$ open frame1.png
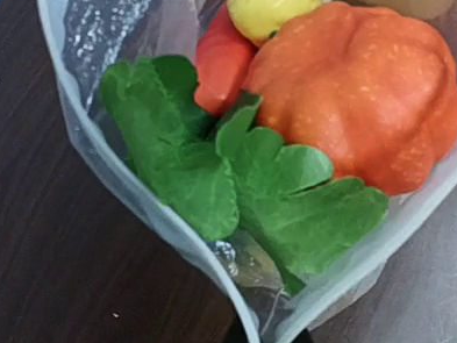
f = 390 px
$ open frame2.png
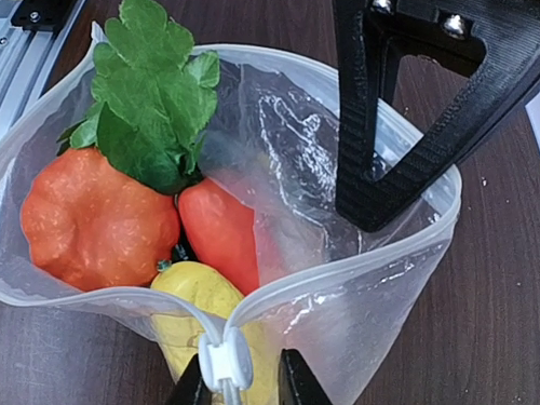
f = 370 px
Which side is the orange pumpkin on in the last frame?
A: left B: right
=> A
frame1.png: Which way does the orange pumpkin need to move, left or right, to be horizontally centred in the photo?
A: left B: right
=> A
